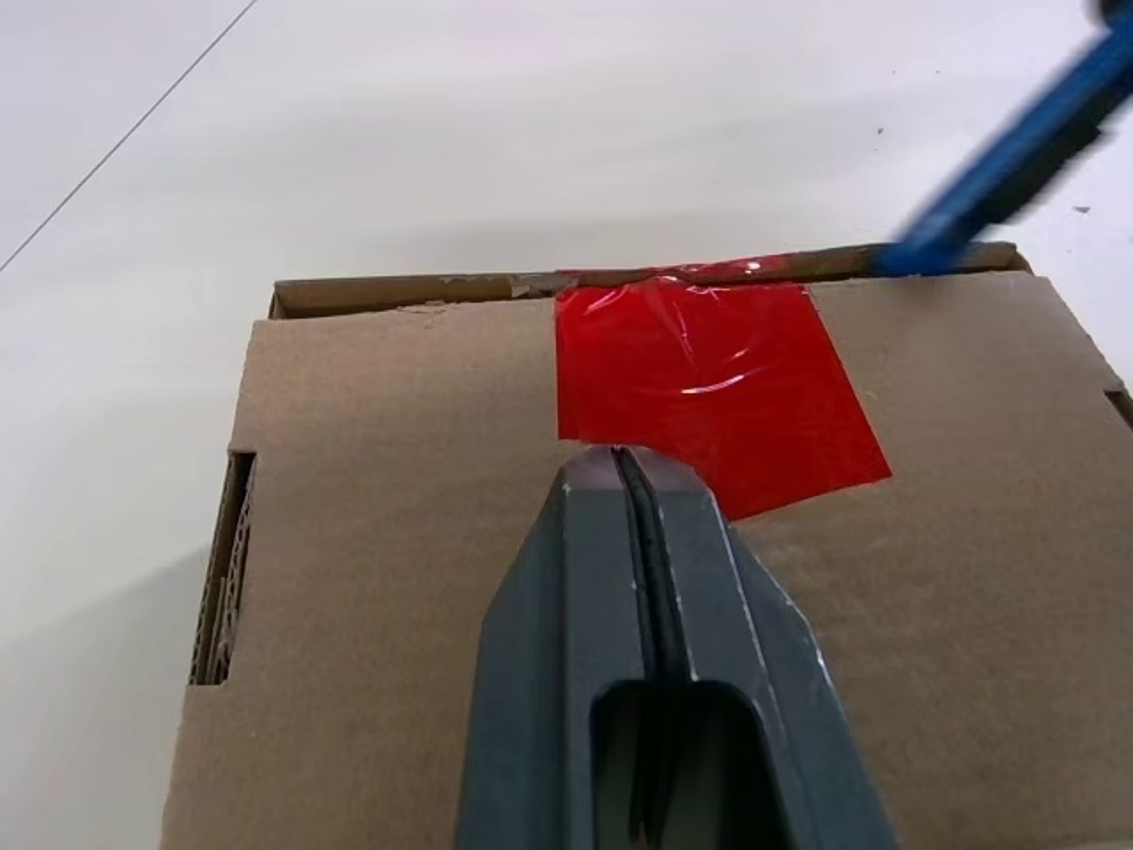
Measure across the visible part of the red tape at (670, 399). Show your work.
Physical span ≈ 5.1 cm
Edges: (558, 399), (857, 399)
Apparent span = 857 - 558 = 299 px
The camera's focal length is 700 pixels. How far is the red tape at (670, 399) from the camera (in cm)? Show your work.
Distance from the camera = focal length * physical span / apparent span = 700 * 5.1 / 299 = 11.9 cm
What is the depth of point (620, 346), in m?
0.12
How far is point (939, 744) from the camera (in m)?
0.09
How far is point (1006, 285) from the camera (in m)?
0.14
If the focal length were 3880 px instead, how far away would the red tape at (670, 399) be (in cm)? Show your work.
Distance from the camera = focal length * physical span / apparent span = 3880 * 5.1 / 299 = 66.2 cm
